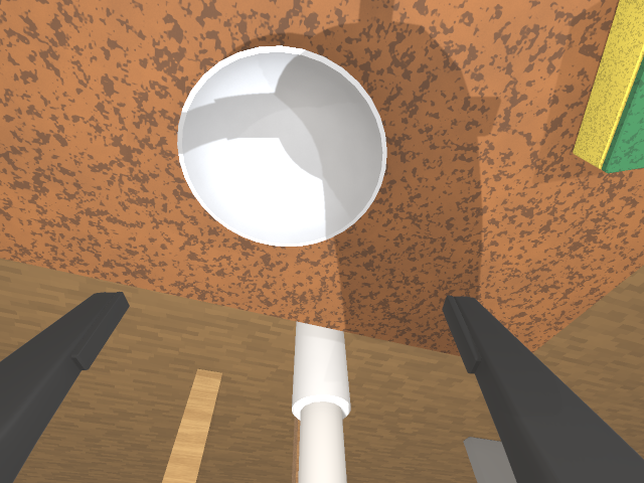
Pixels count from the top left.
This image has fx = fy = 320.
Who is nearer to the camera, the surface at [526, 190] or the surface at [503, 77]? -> the surface at [503, 77]
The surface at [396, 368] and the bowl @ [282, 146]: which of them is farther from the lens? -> the surface at [396, 368]
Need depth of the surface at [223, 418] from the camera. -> roughly 2.225 m
